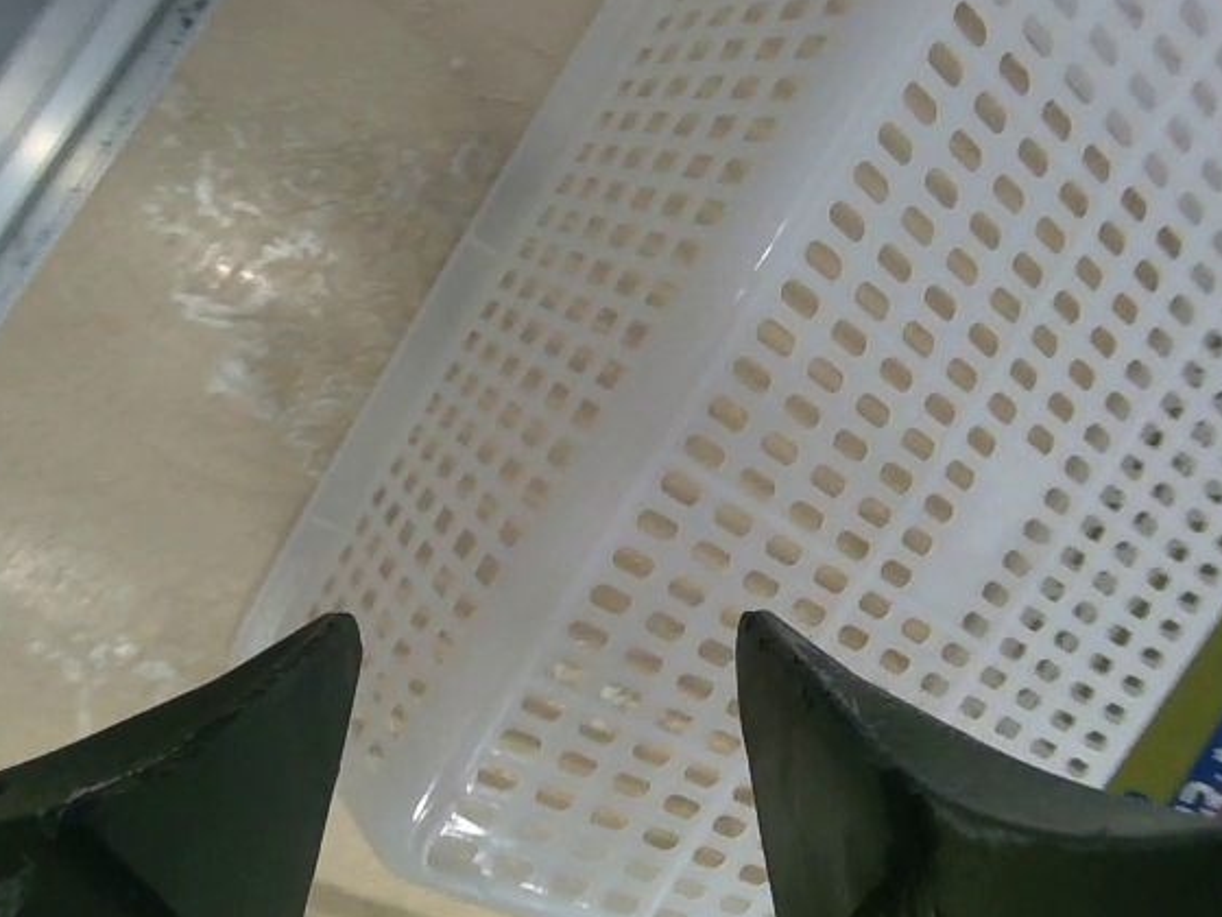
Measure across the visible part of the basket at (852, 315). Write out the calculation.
Physical span ≈ 24.7 cm
Edges: (476, 219), (1194, 650)
Span in pixels = sqrt((1194 - 476)^2 + (650 - 219)^2) = 837 px
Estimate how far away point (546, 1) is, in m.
0.242
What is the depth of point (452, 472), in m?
0.225
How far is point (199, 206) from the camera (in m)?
0.233
